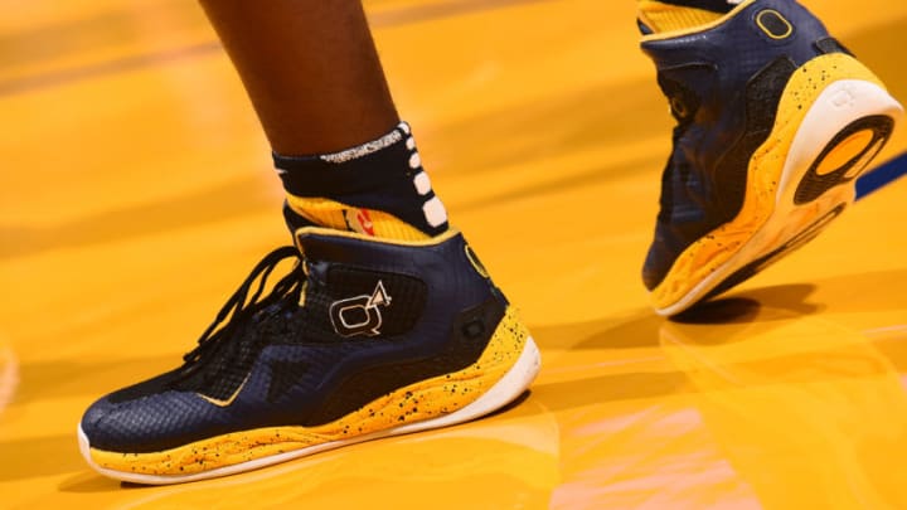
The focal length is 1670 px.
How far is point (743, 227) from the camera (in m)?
1.145
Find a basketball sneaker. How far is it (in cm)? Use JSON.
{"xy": [320, 363], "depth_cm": 112.2}
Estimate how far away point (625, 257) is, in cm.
139.7
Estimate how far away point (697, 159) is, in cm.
117.1
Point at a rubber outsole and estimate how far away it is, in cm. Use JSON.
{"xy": [455, 417], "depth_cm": 112.6}
